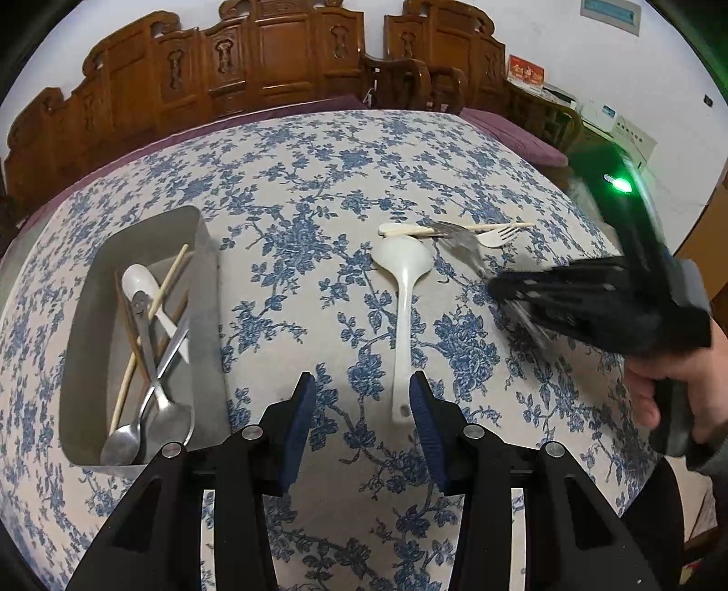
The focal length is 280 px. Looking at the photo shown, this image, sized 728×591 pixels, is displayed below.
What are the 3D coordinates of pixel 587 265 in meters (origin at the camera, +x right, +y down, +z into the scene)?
(0.172, -0.034, 0.163)

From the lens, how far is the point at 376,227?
271 millimetres

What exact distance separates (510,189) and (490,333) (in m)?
0.277

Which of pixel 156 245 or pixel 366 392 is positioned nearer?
pixel 366 392

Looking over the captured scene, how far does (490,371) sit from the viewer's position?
18.9 cm

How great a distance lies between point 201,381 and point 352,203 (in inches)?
9.32

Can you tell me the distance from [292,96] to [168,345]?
1.180 meters

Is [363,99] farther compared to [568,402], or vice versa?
[363,99]

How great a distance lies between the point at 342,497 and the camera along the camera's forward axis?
136 mm

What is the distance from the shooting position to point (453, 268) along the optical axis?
24.5 cm

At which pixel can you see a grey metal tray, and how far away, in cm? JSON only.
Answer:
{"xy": [207, 282], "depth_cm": 18.9}

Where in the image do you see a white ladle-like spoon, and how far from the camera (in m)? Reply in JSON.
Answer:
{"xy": [402, 291], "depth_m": 0.217}

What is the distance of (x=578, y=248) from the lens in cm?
29.1

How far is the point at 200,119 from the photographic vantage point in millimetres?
816

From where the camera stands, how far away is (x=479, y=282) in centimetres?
23.8

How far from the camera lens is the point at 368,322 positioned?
20.8 centimetres

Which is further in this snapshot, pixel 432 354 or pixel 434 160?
pixel 434 160

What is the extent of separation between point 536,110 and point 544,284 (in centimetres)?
142.1

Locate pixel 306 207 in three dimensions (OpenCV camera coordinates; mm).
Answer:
(-61, -109, 282)
